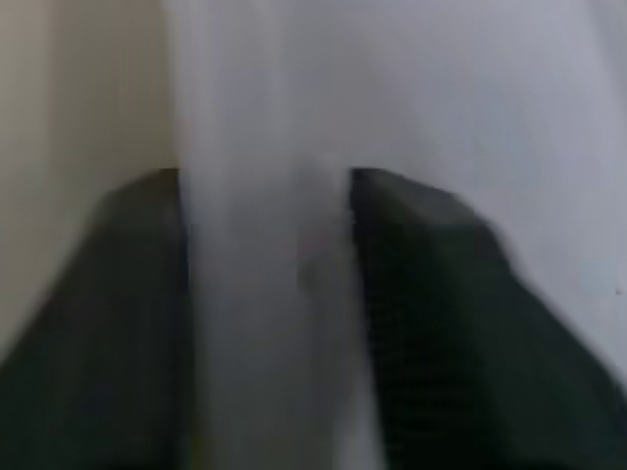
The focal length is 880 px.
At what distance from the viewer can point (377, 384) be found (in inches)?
3.39

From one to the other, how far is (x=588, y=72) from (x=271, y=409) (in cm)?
6.5

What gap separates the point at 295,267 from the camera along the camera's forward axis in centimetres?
9.6

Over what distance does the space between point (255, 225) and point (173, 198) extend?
0.038ft

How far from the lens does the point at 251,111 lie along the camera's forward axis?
103mm

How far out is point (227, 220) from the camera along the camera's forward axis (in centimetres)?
9.6

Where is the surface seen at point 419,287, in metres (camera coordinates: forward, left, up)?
(0.077, -0.009, -0.004)

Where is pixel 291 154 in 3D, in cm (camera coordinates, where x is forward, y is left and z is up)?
(10.3, 0.3, 1.0)

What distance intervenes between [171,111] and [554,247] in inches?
1.93

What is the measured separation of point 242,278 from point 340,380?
1.4cm

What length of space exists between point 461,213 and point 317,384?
0.073ft

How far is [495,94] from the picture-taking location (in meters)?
0.116

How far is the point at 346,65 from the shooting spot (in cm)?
11.0

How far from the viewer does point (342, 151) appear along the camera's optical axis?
0.347 ft

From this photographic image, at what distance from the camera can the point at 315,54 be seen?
0.109 metres

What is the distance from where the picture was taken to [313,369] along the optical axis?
0.091 meters

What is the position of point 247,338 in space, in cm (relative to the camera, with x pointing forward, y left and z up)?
(9.1, 0.7, -1.0)

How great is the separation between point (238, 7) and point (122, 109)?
2.1cm
